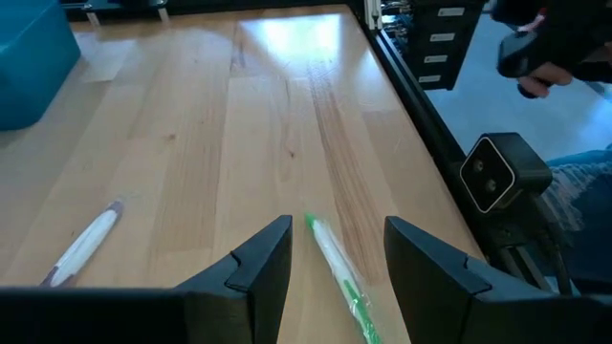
Q1. Of the two, the green toothbrush near (337, 269) and the spot at pixel (216, 211), which is closest to the camera?
A1. the green toothbrush near (337, 269)

Q2. Camera-to-spot at pixel (160, 185) range?
A2. approx. 26.1 centimeters

Q3. How far into the scene is the spot at pixel (262, 242), counting from the camera?
A3. approx. 8.1 centimeters

